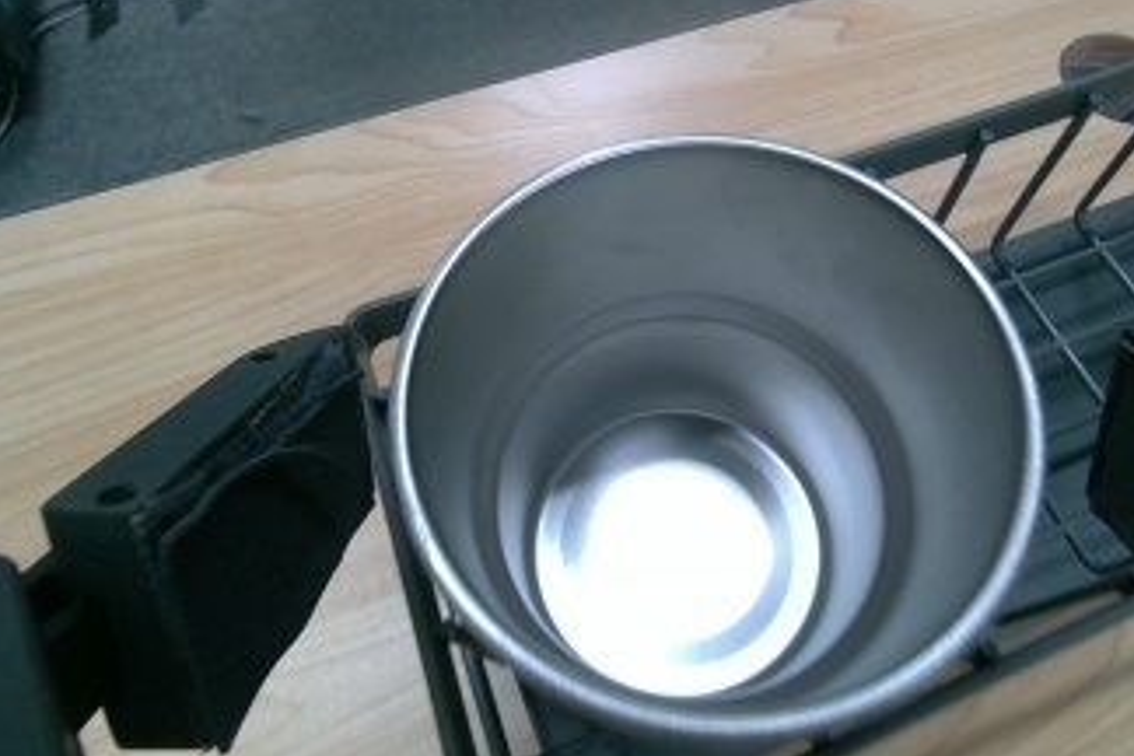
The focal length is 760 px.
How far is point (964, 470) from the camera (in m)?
0.10
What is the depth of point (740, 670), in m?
0.12
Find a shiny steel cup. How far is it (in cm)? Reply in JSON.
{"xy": [715, 306], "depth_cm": 12.5}
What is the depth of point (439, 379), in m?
0.09
